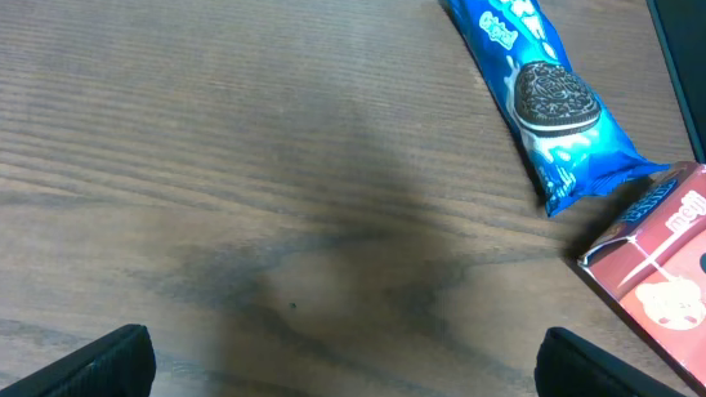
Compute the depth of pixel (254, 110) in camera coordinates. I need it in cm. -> 23.5 cm or so.
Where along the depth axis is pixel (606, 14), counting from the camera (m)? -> It's about 0.293 m away.
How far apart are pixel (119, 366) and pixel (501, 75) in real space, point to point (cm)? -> Roughly 22.4 cm.
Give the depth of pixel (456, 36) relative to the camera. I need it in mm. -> 271 mm.
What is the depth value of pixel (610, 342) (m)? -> I'd estimate 0.198 m.
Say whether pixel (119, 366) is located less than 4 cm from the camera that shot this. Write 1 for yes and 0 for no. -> 0
